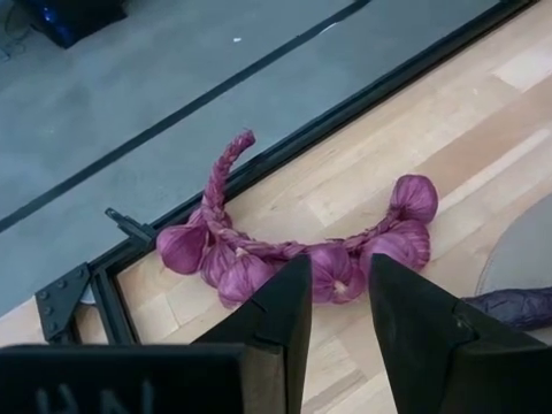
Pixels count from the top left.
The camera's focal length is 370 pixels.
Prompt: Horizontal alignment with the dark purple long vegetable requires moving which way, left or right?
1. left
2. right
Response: 2

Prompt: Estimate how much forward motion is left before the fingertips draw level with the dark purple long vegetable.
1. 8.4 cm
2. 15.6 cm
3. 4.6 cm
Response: 2

